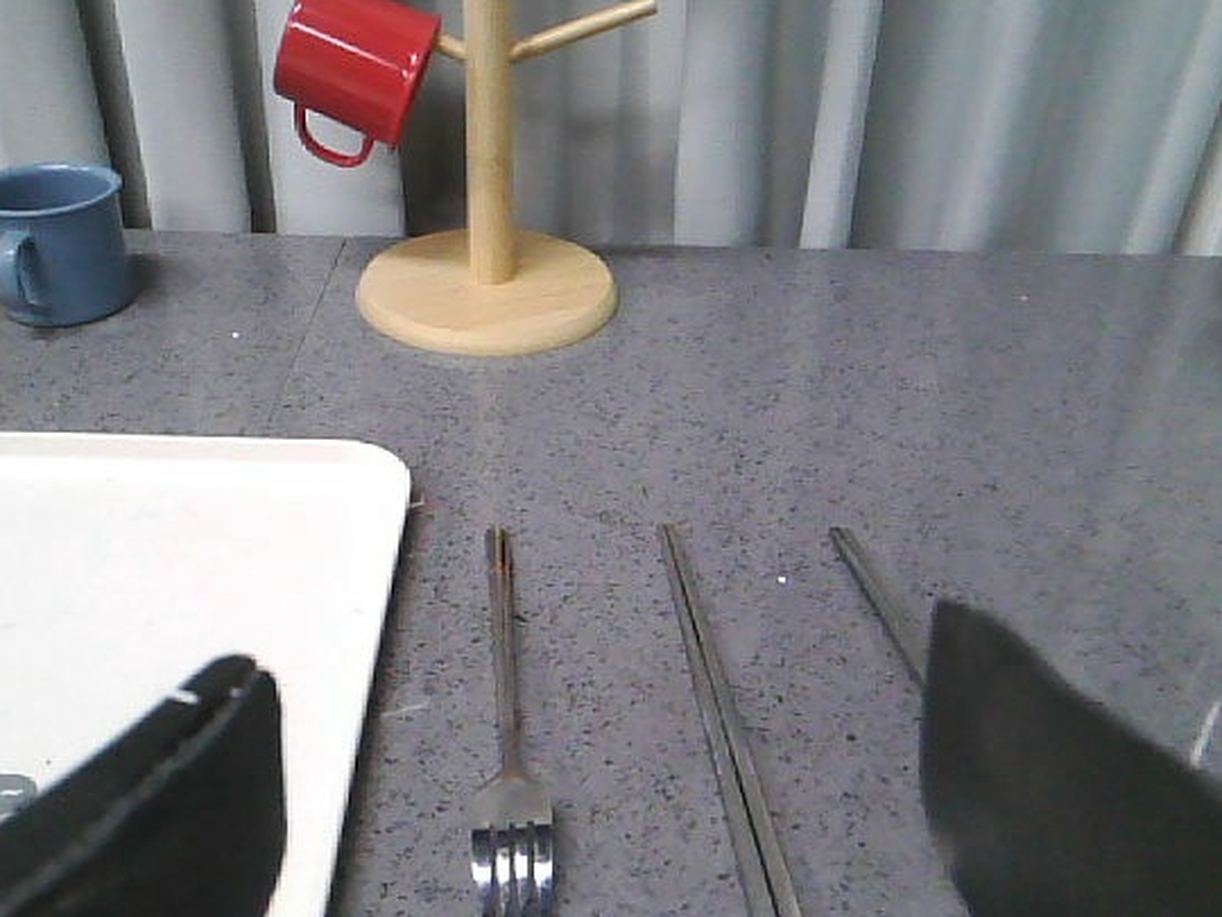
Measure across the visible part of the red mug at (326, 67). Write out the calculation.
True span: about 6.8 cm
Edges: (278, 49), (412, 99)
Span in pixels = sqrt((412 - 278)^2 + (99 - 49)^2) = 143 px
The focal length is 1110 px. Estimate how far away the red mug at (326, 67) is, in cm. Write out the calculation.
Distance = focal length * true span / span in pixels = 1110 * 6.8 / 143 = 52.8 cm
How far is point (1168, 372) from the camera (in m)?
0.60
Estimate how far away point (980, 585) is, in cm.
44.6
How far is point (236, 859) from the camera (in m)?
0.10
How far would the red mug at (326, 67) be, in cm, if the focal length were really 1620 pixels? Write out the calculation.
Distance = focal length * true span / span in pixels = 1620 * 6.8 / 143 = 77.0 cm
